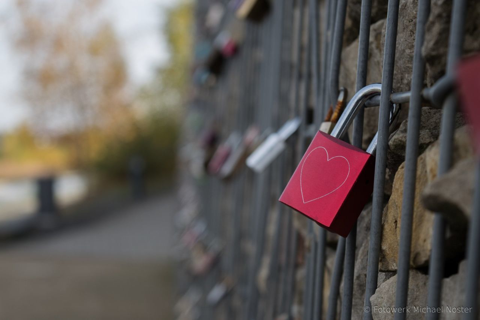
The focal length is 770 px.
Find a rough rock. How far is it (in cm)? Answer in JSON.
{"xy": [419, 209], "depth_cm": 35.7}
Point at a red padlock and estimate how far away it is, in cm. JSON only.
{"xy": [335, 173], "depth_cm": 36.4}
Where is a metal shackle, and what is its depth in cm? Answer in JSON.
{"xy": [356, 110], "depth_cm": 38.9}
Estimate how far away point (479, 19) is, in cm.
31.1
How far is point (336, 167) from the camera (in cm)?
36.3
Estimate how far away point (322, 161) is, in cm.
36.7
